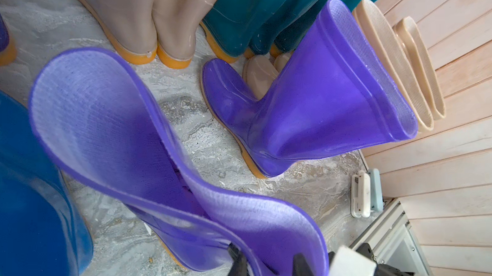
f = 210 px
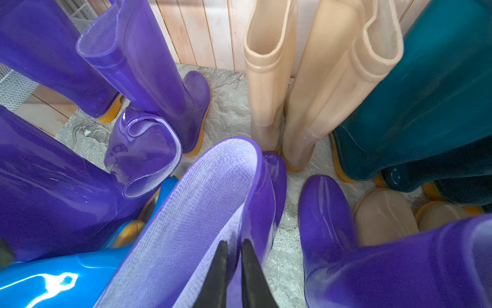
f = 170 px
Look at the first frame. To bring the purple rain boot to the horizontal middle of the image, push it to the left.
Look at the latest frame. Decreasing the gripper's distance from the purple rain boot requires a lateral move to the left.
